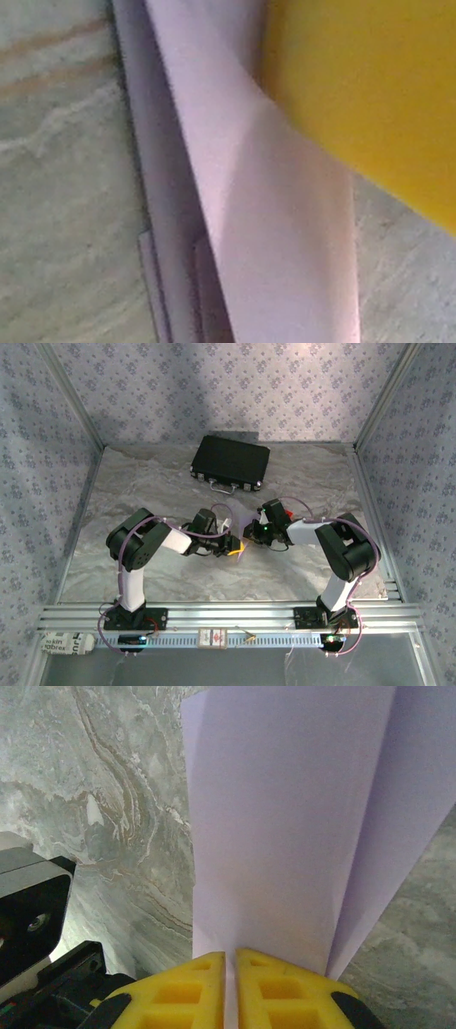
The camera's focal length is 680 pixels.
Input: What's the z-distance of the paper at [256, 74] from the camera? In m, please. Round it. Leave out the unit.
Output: 0.08
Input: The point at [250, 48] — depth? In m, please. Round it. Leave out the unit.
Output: 0.07
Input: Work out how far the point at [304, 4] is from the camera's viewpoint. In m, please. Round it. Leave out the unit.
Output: 0.07
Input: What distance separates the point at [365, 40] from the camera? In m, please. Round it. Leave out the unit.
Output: 0.06
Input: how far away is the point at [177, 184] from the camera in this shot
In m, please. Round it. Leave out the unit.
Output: 0.07
